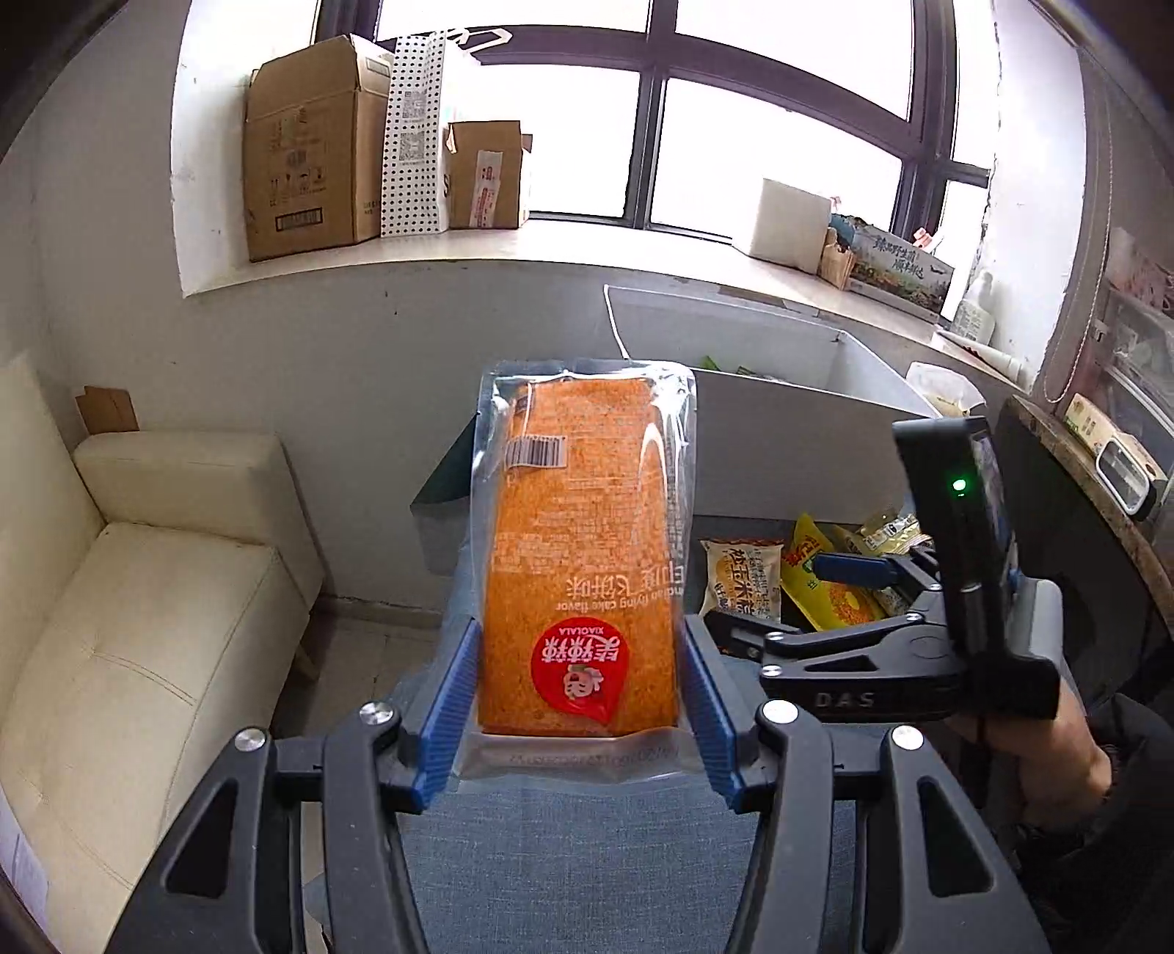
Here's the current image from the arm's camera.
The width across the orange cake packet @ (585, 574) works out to 2.2 inches.
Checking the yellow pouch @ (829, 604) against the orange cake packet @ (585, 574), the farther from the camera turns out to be the yellow pouch.
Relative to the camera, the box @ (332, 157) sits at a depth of 18.2 inches.
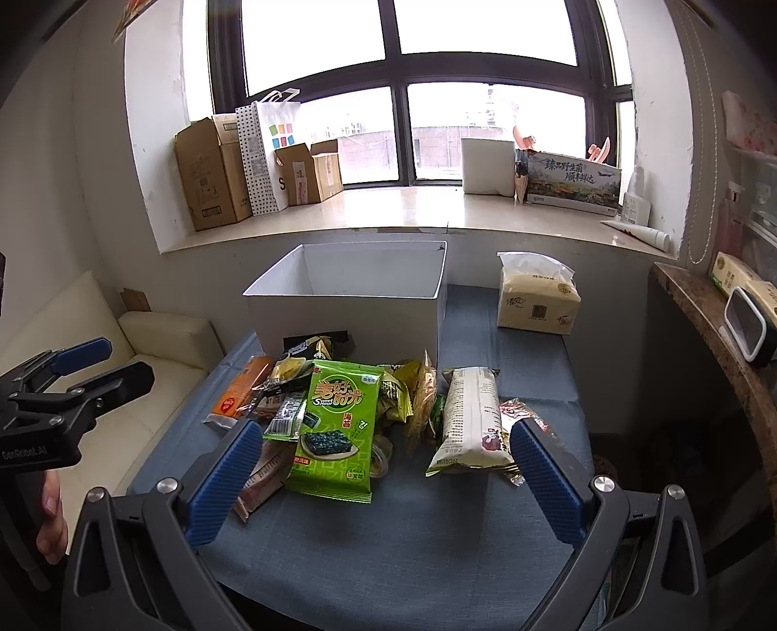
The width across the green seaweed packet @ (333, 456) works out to 2.7 inches.
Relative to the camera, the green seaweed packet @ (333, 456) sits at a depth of 10.2 inches.
